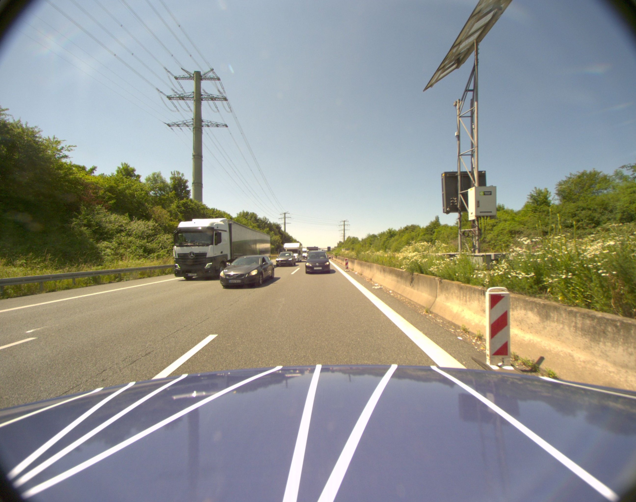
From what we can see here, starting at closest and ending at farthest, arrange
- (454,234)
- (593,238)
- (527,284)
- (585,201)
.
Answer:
(527,284), (593,238), (585,201), (454,234)

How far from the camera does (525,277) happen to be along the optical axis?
12.2ft

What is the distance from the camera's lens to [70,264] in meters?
14.7

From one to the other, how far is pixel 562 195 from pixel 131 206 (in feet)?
179

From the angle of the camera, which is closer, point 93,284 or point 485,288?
point 485,288

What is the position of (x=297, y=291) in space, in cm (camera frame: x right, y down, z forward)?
(-93, 163, 964)

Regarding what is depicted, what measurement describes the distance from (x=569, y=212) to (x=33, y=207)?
4735 centimetres

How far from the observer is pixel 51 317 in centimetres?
632

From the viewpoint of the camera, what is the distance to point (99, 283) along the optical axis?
13.1 m

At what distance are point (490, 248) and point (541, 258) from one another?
37.2 meters

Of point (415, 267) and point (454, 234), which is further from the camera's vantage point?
point (454, 234)

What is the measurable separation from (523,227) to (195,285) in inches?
1595

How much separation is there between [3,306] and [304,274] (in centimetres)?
1343

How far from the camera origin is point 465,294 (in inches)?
168

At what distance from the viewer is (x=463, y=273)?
435cm

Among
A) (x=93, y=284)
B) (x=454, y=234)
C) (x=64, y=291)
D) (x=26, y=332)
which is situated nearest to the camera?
(x=26, y=332)

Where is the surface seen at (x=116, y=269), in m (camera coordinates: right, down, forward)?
(-13.43, 1.04, 14.77)

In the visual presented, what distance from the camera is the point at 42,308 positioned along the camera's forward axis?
7.43m

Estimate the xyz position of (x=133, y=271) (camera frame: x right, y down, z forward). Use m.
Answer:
(-12.79, 1.22, 15.40)

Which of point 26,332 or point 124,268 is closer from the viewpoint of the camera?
point 26,332

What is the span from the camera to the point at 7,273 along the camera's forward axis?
10116 mm

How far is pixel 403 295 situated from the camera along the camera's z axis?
7061 millimetres

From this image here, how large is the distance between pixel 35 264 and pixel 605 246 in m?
22.2
